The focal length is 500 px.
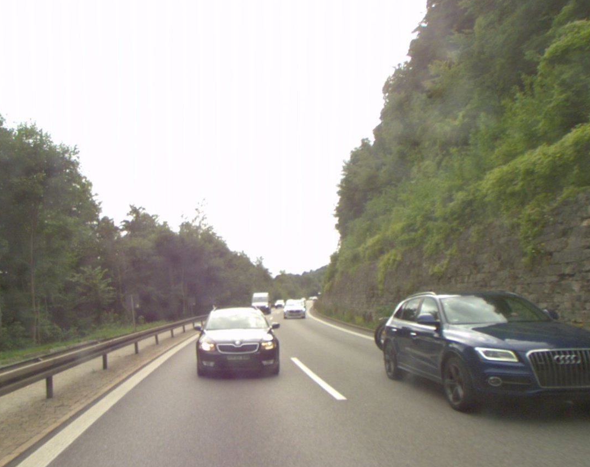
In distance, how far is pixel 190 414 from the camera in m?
7.19

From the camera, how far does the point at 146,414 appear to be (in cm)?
708

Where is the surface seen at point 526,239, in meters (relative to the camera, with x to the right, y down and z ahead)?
(5.86, 0.30, 14.56)

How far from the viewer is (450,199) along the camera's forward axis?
21.2 m

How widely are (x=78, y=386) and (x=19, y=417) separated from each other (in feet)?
8.99

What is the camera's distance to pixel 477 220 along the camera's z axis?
63.4ft

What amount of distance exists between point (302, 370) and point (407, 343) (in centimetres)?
356

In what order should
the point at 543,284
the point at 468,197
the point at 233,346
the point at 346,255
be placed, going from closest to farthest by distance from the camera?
the point at 233,346
the point at 543,284
the point at 468,197
the point at 346,255

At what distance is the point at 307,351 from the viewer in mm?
16252

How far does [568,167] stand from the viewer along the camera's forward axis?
14.4 m

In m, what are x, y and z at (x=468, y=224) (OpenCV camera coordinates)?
(5.94, -0.16, 19.53)

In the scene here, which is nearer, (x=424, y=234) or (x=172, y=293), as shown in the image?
(x=424, y=234)

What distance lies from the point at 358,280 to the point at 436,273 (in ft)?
55.0

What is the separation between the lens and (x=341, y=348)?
17.0m

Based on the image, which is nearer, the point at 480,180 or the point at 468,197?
the point at 468,197

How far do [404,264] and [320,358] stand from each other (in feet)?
40.3

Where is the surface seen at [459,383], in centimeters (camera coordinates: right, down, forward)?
(247, 234, 806)

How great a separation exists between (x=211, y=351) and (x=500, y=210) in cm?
1109

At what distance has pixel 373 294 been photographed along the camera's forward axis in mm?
30356

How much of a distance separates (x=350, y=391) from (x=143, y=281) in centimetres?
4693

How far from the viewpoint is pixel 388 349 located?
32.4ft

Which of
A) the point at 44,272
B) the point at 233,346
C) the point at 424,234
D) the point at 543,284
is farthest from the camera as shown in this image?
the point at 44,272
